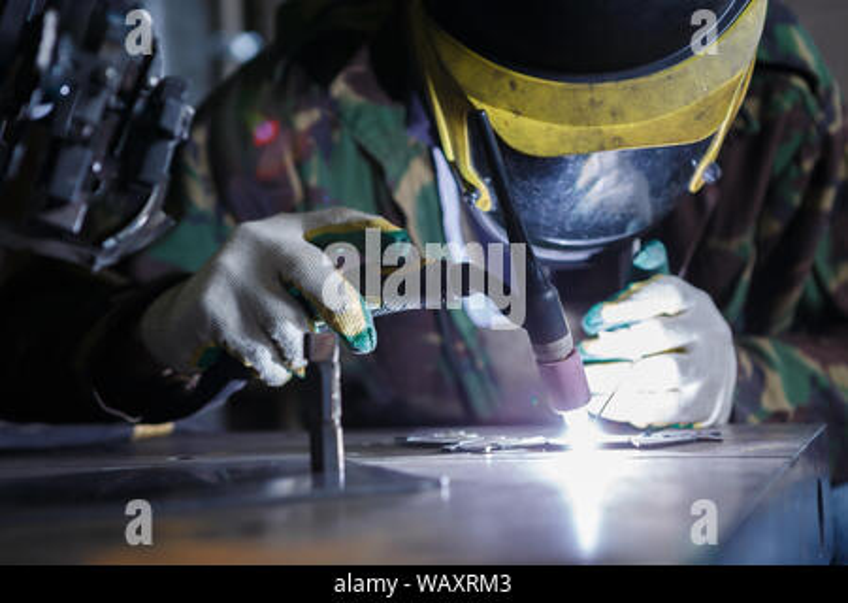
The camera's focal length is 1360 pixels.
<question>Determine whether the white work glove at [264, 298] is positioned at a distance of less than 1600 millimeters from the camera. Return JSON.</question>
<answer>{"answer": true}</answer>
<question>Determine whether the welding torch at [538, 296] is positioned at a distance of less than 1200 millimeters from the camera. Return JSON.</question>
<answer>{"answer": true}</answer>
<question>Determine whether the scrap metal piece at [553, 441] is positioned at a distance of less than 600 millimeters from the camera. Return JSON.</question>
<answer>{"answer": false}</answer>
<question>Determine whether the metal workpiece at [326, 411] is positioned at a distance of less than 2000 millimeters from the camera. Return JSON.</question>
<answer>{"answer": true}</answer>
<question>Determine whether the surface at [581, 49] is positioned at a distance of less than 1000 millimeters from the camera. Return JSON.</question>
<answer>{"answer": true}</answer>
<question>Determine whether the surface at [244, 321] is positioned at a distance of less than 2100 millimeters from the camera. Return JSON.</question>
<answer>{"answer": true}</answer>
